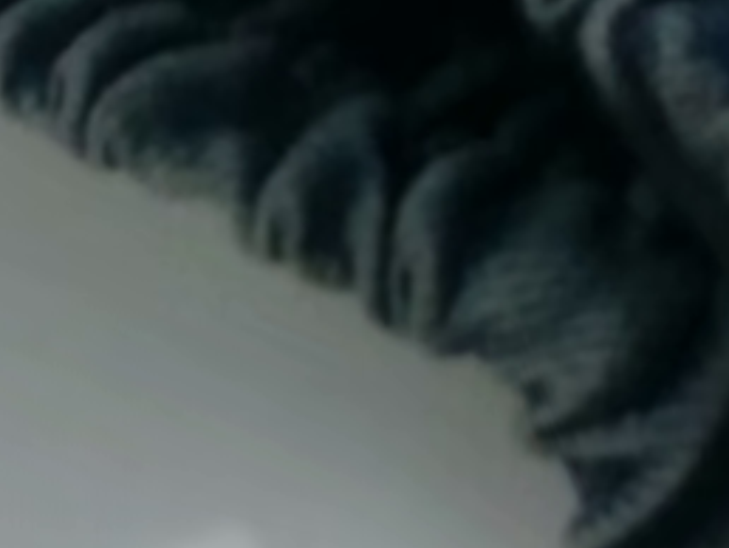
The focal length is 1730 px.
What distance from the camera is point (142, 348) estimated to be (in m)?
0.18

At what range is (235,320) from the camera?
0.608 ft

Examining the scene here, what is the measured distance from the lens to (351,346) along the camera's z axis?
0.620ft

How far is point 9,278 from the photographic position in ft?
0.58

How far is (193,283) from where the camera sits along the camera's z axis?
0.602 ft

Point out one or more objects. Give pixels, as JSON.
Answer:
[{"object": "ruched waistband", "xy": [442, 162]}]

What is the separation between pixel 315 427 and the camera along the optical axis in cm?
19.0

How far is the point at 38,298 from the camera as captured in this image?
0.589 feet
